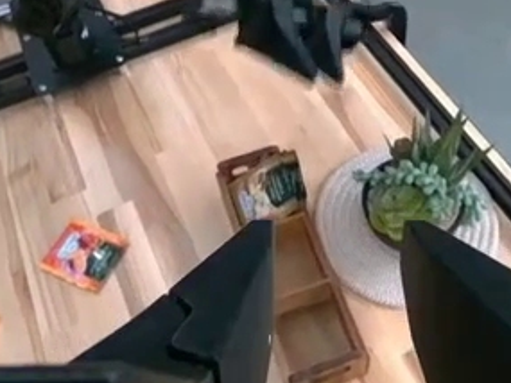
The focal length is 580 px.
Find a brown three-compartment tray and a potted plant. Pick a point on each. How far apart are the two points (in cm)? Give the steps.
Brown three-compartment tray: at (303, 296), depth ≈ 55.8 cm
Potted plant: at (418, 188), depth ≈ 54.7 cm
Offset across the image ≈ 14.9 cm
Depth offset = 55.8 - 54.7 = 1.1 cm
Total distance = sqrt(offset across the image^2 + depth offset^2) = sqrt(14.9^2 + 1.1^2) = 14.9 cm
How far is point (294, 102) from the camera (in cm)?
75.0
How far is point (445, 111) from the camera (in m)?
0.715
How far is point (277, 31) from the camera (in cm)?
46.6
